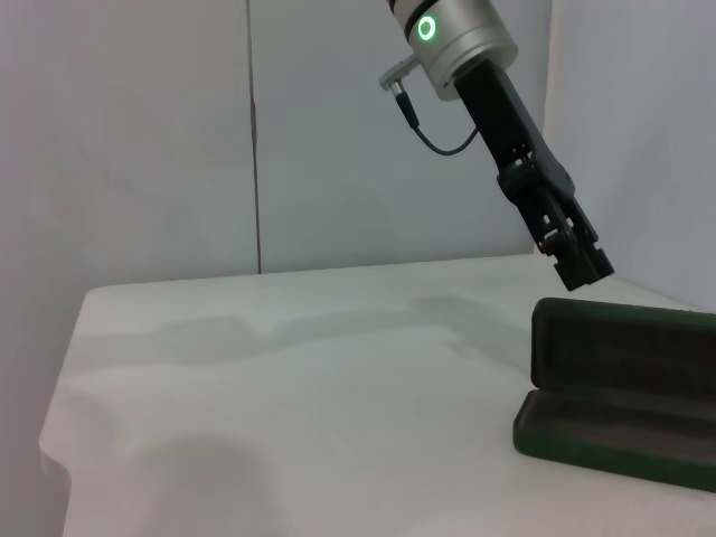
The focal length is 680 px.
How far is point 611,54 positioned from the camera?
805 millimetres

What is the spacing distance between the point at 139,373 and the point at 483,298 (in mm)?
382

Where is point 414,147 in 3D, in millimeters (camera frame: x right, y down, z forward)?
(63, -161, 880)

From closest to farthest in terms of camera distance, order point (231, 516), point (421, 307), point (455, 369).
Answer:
point (231, 516), point (455, 369), point (421, 307)

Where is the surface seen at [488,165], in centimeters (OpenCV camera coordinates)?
(16.7, -14.4, 92.3)

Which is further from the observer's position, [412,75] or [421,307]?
[412,75]

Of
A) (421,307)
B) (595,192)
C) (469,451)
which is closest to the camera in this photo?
(469,451)

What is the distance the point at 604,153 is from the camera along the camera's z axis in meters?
0.831

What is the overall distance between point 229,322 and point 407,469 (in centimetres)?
30.4

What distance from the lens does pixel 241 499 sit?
1.217 feet

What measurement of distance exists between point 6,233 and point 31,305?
0.088 metres

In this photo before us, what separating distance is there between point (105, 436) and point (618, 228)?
2.056ft

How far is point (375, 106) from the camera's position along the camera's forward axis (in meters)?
0.847

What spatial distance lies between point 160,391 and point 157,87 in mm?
395

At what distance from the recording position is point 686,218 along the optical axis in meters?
0.723

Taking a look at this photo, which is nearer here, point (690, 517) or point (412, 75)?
point (690, 517)

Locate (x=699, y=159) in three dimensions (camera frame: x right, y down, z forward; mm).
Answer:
(342, -114, 700)

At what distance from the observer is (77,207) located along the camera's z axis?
766 mm

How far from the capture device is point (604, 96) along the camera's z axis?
2.697ft

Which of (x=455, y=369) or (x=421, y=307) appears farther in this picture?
(x=421, y=307)

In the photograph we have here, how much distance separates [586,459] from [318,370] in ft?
0.725

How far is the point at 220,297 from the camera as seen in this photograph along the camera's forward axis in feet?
2.431

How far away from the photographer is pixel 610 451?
404mm
